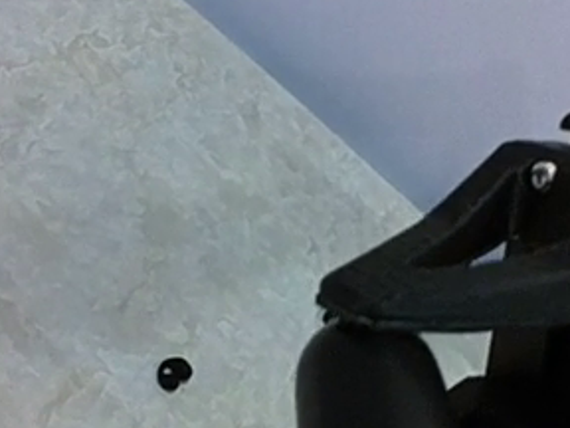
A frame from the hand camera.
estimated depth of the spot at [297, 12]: 33 inches
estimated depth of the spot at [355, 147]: 35 inches
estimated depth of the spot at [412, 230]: 5 inches
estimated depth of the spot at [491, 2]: 29 inches
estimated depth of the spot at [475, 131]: 32 inches
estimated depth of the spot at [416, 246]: 5 inches
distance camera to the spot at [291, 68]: 35 inches
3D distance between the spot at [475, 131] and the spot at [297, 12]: 11 inches
